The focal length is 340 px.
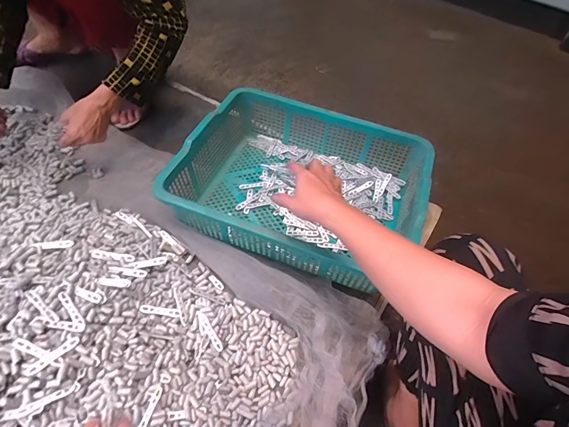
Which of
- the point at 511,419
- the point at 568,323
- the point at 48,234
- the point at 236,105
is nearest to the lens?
the point at 568,323

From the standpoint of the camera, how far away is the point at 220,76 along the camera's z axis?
130.1cm

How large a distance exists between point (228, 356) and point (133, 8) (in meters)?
0.659

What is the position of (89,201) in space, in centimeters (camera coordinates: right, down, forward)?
(-42.2, -2.6, 74.2)

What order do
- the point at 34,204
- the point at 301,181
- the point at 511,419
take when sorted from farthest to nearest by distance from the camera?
the point at 34,204 → the point at 301,181 → the point at 511,419

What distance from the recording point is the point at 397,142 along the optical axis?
0.771 m

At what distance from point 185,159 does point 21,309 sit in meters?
0.360

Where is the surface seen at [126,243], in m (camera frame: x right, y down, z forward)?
(-0.296, 0.057, 0.640)

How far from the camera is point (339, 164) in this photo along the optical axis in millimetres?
831

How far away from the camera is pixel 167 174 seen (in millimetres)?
636

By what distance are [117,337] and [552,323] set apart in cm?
54.3

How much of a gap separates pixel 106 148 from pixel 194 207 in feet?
1.291

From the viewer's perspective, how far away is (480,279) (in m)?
0.342

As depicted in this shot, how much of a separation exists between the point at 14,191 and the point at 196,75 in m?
0.788

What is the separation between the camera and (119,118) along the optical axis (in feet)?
2.914

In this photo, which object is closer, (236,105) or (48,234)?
(48,234)

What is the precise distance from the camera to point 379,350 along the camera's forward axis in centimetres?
51.7

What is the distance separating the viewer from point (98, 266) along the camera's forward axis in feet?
1.891

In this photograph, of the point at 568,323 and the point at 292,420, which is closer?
the point at 568,323

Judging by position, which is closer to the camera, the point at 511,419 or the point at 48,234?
the point at 511,419

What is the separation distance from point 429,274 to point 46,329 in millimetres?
525

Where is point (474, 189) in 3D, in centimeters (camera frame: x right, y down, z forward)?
(68.7, -8.8, 119.7)

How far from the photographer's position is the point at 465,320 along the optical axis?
31.9 centimetres
